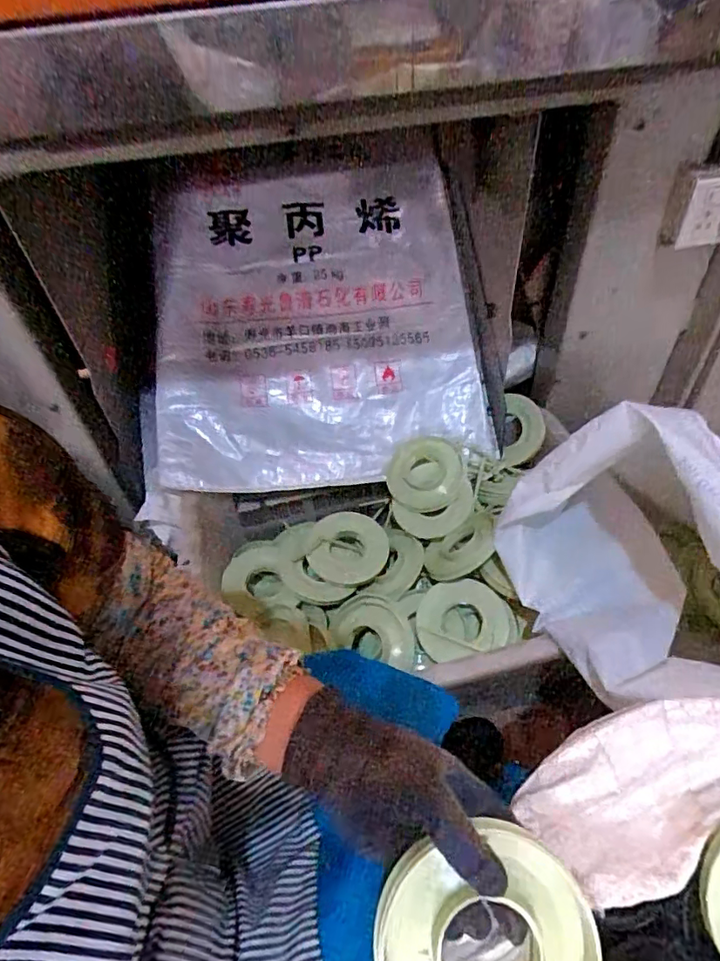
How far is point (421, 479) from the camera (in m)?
0.887
